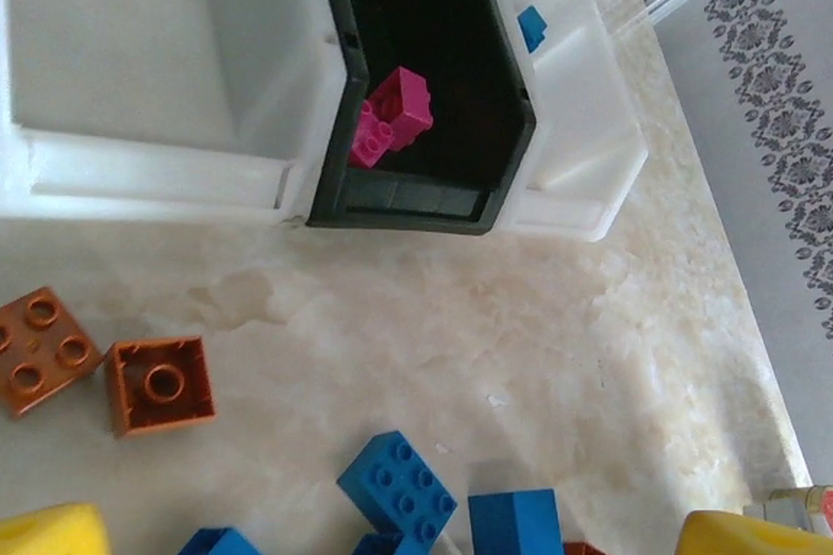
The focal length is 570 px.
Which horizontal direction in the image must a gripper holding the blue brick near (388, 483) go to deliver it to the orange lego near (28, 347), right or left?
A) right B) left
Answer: B
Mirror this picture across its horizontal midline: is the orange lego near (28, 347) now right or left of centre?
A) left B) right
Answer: A
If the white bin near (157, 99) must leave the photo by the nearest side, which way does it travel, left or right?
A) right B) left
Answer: B
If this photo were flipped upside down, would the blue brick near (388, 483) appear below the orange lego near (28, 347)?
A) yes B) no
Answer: B
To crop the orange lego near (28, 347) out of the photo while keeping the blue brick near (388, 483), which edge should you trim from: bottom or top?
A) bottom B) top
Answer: B
